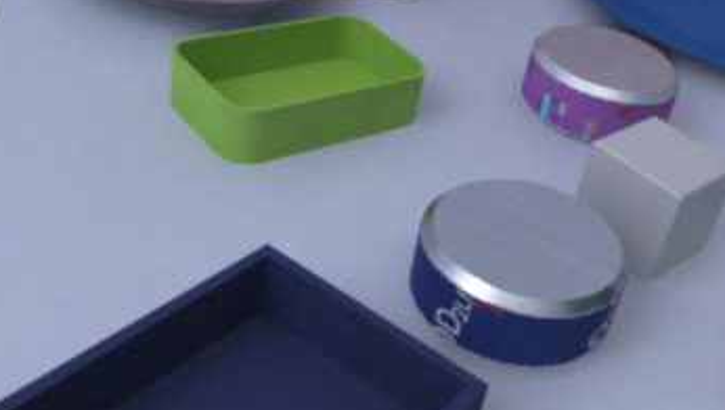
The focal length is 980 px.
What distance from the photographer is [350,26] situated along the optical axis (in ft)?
1.749

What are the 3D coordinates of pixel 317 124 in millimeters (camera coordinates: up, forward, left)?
(38, 465, 20)

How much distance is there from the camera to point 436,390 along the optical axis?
12.99 inches

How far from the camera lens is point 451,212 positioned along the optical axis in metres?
0.387

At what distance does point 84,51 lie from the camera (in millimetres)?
517

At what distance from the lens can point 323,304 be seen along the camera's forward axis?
1.148 feet

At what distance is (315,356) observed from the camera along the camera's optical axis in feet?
1.179

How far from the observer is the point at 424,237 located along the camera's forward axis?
0.377 m

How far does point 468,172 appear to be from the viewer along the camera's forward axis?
476 millimetres

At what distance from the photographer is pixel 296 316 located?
0.363 metres
